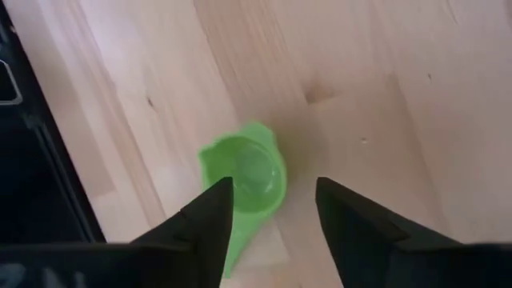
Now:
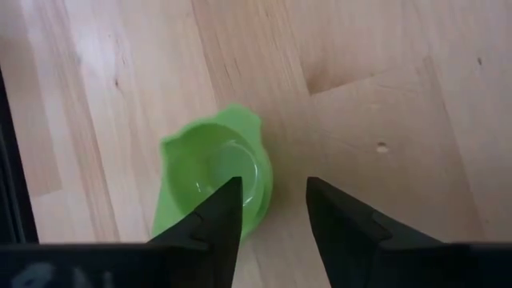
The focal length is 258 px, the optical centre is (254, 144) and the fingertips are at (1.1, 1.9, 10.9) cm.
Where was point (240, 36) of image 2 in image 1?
[248, 60]
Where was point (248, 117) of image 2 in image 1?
[264, 131]
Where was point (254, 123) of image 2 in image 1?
[269, 135]
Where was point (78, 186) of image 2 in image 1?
[128, 186]
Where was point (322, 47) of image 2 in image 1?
[314, 67]
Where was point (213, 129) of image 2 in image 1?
[239, 139]
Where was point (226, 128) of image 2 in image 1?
[248, 139]
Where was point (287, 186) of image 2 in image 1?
[297, 174]
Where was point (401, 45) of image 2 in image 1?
[372, 65]
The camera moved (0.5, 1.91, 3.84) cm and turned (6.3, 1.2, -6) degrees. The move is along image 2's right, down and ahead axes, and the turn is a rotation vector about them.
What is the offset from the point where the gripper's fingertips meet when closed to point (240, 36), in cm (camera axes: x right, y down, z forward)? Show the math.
In image 1: (248, 60)
Lens distortion: small
Corrected for the turn = (248, 60) rotated by (-6.3, -1.2, 6) degrees = (250, 90)
Shift in y = 90 − 36 = 54 px
Pixels from centre = 90 − 144 = -54 px
Depth = (focal length × move down − pixels from centre × move ahead) ÷ shift = (258 × 1.91 − (-54) × 3.84) ÷ 54 = (492.78 − (-207.36)) ÷ 54 = 700.14 ÷ 54 = 13.0 cm
Right of the camera = (x − centre x) × depth ÷ focal length = (240 − 254) × 13.0 ÷ 258 = -0.7 cm
Down from the camera = (y − centre y) × depth ÷ focal length = (36 − 144) × 13.0 ÷ 258 = -5.4 cm
Offset = (right, down, depth) − fingertips = (-0.7, -5.4, 13.0) − (1.1, 1.9, 10.9) = (-1.8, -7.3, 2.1) cm
Between the fingers? no
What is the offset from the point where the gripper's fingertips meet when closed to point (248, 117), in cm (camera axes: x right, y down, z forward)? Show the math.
In image 1: (264, 131)
Lens distortion: small
Corrected for the turn = (264, 131) rotated by (-6.3, -1.2, 6) degrees = (258, 160)
Shift in y = 160 − 117 = 43 px
Pixels from centre = 160 − 144 = 16 px
Depth = (focal length × move down − pixels from centre × move ahead) ÷ shift = (258 × 1.91 − 16 × 3.84) ÷ 43 = (492.78 − 61.44) ÷ 43 = 431.34 ÷ 43 = 10.0 cm
Right of the camera = (x − centre x) × depth ÷ focal length = (248 − 254) × 10.0 ÷ 258 = -0.2 cm
Down from the camera = (y − centre y) × depth ÷ focal length = (117 − 144) × 10.0 ÷ 258 = -1.0 cm
Offset = (right, down, depth) − fingertips = (-0.2, -1.0, 10.0) − (1.1, 1.9, 10.9) = (-1.3, -2.9, -0.9) cm
Between the fingers? no
